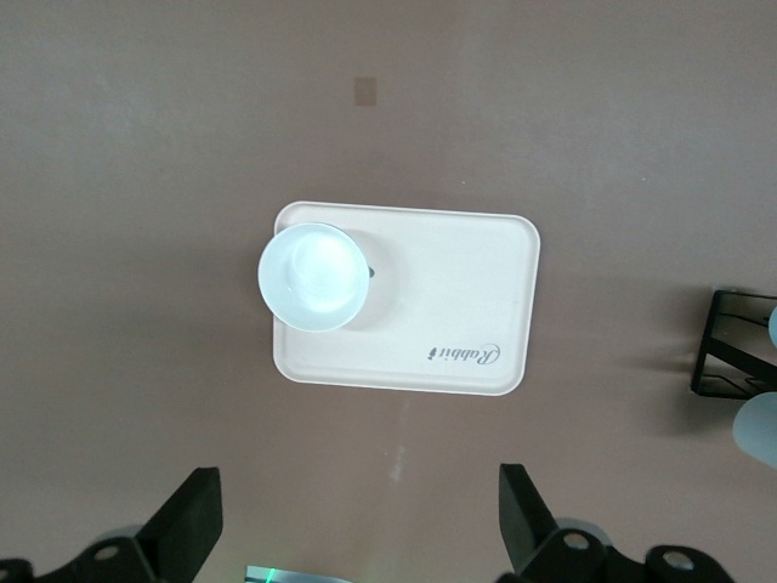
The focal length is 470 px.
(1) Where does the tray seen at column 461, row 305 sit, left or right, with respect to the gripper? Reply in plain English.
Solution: Going by the photo, right.
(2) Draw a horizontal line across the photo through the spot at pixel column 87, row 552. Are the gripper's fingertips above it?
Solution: Yes.
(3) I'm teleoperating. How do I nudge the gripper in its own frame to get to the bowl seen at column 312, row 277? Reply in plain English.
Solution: It's 83 millimeters left, 51 millimeters up and 390 millimeters forward.
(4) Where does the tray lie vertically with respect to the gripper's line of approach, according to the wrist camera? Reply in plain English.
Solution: Offset is 17 millimeters up.
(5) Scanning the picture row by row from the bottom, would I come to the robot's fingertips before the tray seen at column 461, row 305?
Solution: Yes.
